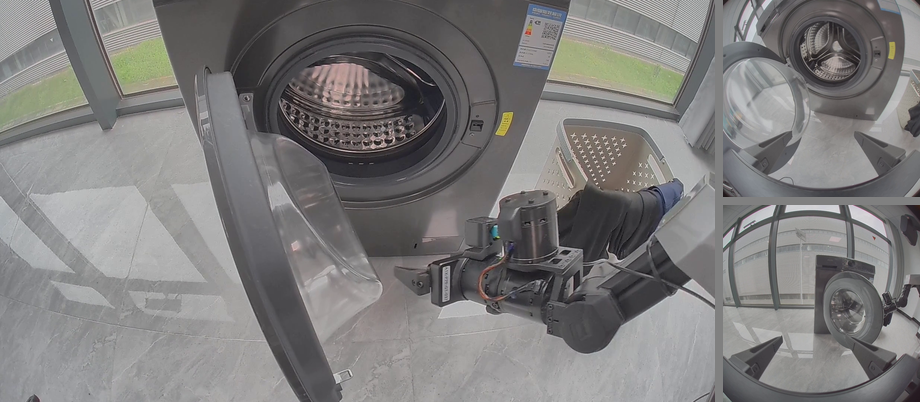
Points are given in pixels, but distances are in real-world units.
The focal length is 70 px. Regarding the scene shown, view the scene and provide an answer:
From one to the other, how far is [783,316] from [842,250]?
166.1cm

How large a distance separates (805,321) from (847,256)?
1.431 metres

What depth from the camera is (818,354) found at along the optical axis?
549 mm

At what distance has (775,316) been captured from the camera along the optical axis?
1.001m

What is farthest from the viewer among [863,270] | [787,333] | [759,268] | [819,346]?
[759,268]

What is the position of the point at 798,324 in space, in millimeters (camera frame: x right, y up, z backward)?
(-333, -309, -923)

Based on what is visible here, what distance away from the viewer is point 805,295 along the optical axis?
4.375 ft

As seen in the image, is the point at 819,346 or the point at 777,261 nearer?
the point at 819,346

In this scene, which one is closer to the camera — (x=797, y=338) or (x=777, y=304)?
(x=797, y=338)

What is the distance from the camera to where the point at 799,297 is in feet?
4.402

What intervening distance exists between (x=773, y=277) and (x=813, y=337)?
1228 millimetres

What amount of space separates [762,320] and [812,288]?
111.3 centimetres

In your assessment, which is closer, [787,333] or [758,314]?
[787,333]

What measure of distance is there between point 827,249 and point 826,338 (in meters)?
1.448

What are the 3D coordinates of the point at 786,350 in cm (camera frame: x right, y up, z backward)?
(-33.6, -47.8, -53.0)

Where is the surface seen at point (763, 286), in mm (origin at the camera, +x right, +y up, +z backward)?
(-1257, 374, -1101)

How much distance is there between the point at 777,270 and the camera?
1.049 m

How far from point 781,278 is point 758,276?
23.48 inches

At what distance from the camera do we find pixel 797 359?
47.3 centimetres

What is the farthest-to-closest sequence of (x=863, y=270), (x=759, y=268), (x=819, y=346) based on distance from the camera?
(x=759, y=268) > (x=819, y=346) > (x=863, y=270)

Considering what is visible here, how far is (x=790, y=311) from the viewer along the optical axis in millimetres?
1221

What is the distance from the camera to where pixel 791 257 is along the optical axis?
3.295 ft

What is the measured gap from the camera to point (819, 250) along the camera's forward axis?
102.3 cm
